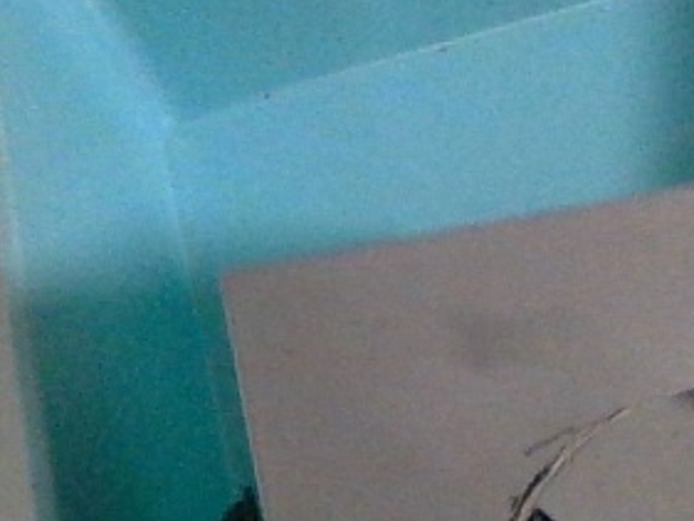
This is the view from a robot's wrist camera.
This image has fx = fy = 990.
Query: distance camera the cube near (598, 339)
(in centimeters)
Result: Around 10 cm
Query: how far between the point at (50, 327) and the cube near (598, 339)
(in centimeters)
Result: Around 9 cm
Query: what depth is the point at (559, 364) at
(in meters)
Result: Around 0.09 m
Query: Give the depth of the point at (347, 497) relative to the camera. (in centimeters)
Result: Around 9 cm
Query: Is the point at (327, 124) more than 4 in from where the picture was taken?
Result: Yes
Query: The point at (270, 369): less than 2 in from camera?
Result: No
